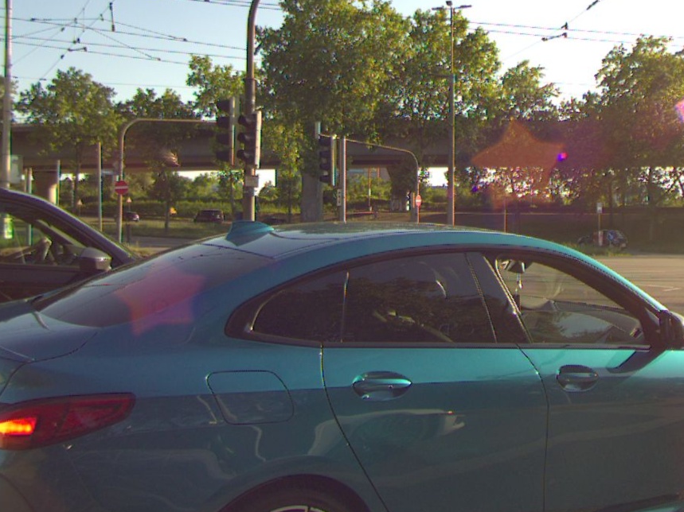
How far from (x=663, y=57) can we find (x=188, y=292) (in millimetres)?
71613

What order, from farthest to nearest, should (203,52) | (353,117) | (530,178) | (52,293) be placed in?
(530,178) → (353,117) → (203,52) → (52,293)

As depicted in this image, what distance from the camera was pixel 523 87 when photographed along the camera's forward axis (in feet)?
243

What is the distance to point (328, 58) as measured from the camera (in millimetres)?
47040

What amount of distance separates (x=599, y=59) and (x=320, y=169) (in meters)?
61.7

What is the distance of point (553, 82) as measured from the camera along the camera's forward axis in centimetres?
7566

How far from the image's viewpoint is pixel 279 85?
48201mm

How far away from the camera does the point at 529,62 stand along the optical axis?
247 feet

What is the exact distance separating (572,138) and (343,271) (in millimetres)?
73934

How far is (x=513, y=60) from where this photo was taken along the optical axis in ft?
250

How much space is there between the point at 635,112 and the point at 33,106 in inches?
2205

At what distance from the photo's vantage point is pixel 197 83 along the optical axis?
178 feet

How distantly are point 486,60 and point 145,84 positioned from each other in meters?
25.5

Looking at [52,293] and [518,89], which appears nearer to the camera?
[52,293]

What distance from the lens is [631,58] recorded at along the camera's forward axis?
67.7 meters

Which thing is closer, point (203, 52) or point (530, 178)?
point (203, 52)

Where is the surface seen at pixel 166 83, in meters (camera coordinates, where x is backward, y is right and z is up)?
(-57.48, -12.75, 12.13)

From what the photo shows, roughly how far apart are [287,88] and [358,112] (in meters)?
10.4

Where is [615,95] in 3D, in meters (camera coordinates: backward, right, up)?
(-67.28, 24.15, 13.62)

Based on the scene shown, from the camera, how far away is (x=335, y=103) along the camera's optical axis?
5121 cm

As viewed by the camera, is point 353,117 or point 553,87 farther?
point 553,87

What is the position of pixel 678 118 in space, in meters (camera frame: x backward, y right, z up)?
(-65.87, 29.09, 11.46)

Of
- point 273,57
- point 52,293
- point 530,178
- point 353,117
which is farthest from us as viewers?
point 530,178
